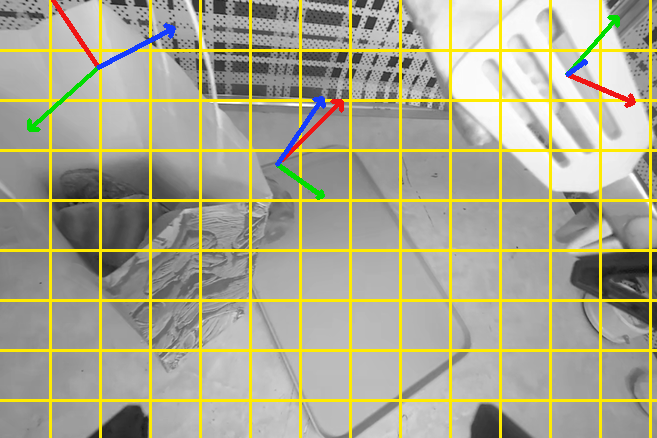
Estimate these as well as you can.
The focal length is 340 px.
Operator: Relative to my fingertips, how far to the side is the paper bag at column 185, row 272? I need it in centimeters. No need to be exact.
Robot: 9 centimeters to the left
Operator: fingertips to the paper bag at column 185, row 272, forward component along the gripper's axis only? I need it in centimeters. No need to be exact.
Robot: 16 centimeters
